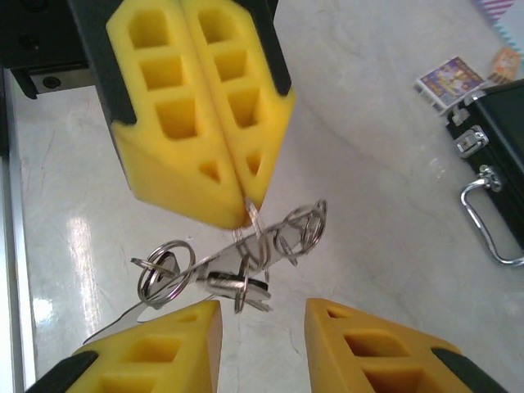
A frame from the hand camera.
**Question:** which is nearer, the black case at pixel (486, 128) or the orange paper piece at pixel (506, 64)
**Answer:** The black case.

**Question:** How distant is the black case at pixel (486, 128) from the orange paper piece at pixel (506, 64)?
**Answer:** 183mm.

